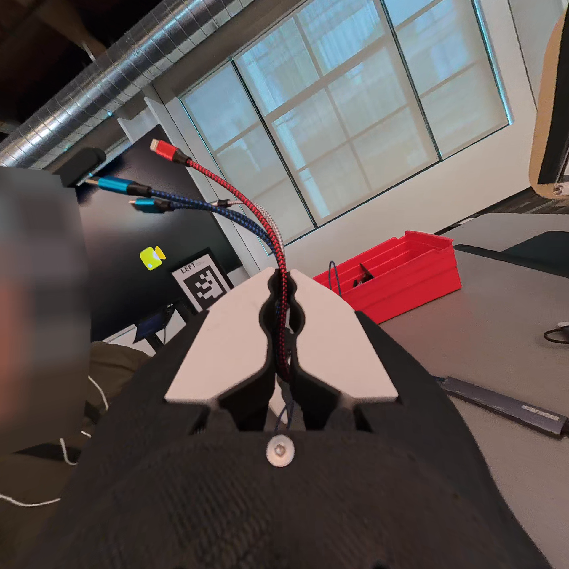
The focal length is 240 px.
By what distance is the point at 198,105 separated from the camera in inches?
107.96

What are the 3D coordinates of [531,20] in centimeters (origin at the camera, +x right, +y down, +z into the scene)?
(219.9, -234.7, 212.5)

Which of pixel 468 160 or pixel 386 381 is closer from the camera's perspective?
pixel 386 381

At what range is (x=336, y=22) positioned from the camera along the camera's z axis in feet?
7.987

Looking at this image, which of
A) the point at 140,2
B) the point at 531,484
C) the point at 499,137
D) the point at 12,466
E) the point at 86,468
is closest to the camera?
the point at 86,468

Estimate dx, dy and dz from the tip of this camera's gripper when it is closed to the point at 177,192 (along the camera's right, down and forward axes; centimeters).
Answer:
(-67.0, -57.1, 135.9)

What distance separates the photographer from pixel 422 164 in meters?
2.723

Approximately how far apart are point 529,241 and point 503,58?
3.271m

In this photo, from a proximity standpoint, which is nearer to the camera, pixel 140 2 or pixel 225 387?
pixel 225 387

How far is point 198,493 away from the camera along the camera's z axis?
0.145 ft

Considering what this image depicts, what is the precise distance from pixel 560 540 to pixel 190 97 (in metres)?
3.677

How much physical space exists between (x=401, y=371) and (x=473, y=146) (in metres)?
3.539

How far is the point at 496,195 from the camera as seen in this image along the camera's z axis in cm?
266.7

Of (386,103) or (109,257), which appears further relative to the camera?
(386,103)

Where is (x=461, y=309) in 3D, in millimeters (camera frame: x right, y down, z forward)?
(309, 44, 416)

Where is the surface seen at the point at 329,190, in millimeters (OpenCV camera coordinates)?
(544, -1141, 2894)

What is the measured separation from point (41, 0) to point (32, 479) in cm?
297.7

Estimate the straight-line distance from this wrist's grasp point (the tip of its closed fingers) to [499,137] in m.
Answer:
3.637

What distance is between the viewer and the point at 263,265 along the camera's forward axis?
10.220 ft

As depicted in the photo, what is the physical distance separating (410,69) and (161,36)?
2.392 m

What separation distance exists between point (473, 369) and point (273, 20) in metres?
3.511

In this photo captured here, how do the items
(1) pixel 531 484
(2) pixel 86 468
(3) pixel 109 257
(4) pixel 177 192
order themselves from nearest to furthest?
1. (2) pixel 86 468
2. (1) pixel 531 484
3. (4) pixel 177 192
4. (3) pixel 109 257

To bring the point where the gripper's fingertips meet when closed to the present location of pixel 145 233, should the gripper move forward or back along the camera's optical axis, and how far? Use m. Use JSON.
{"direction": "forward", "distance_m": 1.453}

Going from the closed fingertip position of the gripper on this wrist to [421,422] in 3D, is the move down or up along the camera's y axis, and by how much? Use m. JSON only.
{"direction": "down", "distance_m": 0.041}

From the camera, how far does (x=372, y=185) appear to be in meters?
2.834

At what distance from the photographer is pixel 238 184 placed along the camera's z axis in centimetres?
295.7

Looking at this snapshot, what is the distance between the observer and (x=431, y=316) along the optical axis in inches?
17.33
